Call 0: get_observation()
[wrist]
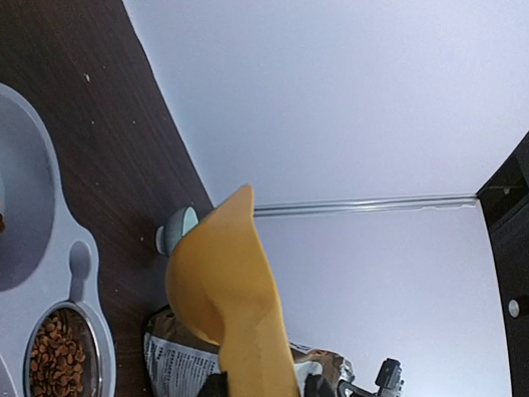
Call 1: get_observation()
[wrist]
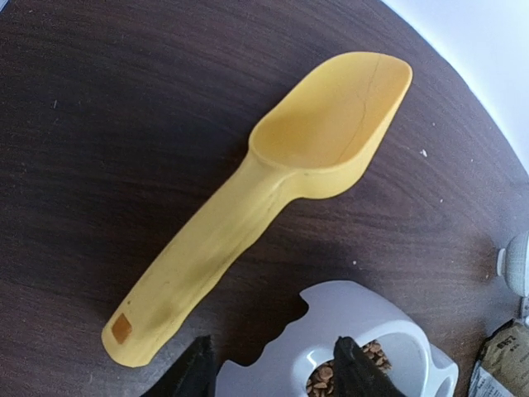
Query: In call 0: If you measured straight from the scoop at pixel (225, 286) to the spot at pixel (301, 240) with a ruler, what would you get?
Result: 98.3 cm
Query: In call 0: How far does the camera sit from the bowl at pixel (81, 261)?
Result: 25.5 cm
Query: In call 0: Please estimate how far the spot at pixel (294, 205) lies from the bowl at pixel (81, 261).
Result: 90.2 cm
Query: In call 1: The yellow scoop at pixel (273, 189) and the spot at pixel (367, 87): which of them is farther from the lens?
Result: the spot at pixel (367, 87)
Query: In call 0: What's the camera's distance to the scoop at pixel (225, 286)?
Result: 11.8 cm
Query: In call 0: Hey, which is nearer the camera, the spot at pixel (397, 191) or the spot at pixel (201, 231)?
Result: the spot at pixel (201, 231)
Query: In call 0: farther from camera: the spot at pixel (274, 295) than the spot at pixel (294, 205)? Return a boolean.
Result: false
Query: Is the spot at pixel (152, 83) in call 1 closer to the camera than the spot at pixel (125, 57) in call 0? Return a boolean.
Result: true
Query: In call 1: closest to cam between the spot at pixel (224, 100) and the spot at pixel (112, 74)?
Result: the spot at pixel (112, 74)
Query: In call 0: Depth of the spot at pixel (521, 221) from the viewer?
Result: 251.0 cm
